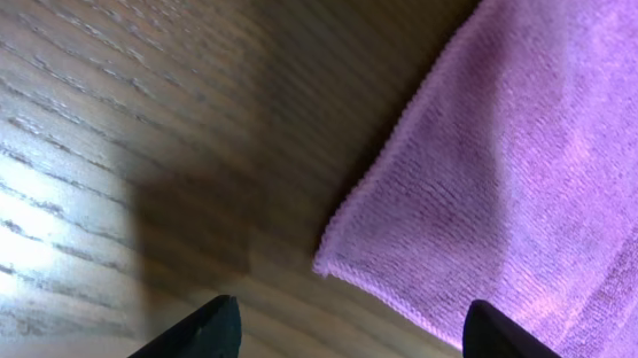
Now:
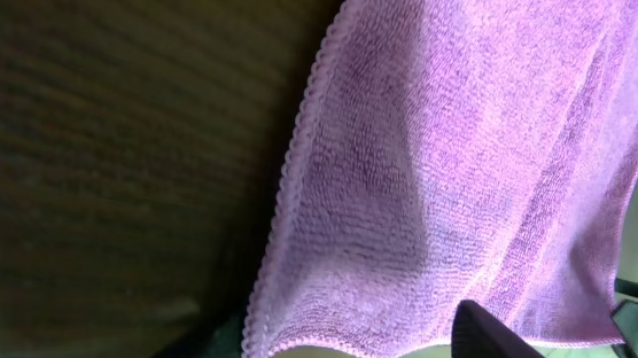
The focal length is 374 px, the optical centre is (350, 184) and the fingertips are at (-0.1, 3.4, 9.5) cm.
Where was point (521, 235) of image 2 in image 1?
[606, 288]
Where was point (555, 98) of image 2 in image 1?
out of view
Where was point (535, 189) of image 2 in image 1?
[624, 244]
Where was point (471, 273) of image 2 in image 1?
[544, 288]
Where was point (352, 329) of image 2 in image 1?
[424, 296]
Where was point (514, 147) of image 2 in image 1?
[602, 187]
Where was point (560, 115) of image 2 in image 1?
out of view
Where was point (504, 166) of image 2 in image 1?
[590, 203]
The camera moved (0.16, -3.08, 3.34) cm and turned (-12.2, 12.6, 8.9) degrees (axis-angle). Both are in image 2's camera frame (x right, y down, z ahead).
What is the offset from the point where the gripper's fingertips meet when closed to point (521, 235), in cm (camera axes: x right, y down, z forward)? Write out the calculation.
In image 1: (606, 288)
Lens distortion: small
With the camera's turn undone = (606, 288) rotated by (12.2, -12.6, -8.9) degrees = (500, 170)
Shift in y = 170 - 235 = -65 px
Pixels from centre = 170 - 184 = -14 px
Depth = (focal length * move down - pixels from centre * move ahead) / shift = (374 * (-3.08) - (-14) * 3.34) / (-65) = (-1151.92 - (-46.76)) / (-65) = -1105.16 / (-65) = 17.0 cm
Right of the camera = (x - centre x) * depth / focal length = (521 - 350) * 17.0 / 374 = 7.8 cm
Down from the camera = (y - centre y) * depth / focal length = (235 - 184) * 17.0 / 374 = 2.3 cm
Offset = (right, down, depth) - fingertips = (7.8, 2.3, 17.0) - (-0.1, 3.4, 9.5) = (7.9, -1.1, 7.5) cm
Would the fingertips close on that exact spot? no
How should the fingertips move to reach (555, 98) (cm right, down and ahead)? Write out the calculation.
In image 1: out of view, so can't triangulate
Depth by eye ≈ 16.1 cm
Right of the camera = (x - centre x) * depth / focal length = (555 - 350) * 16.1 / 374 = 8.8 cm
Down from the camera = (y - centre y) * depth / focal length = (98 - 184) * 16.1 / 374 = -3.7 cm
Offset = (right, down, depth) - fingertips = (8.8, -3.7, 16.1) - (-0.1, 3.4, 9.5) = (8.9, -7.1, 6.6) cm
Would the fingertips close on that exact spot? no
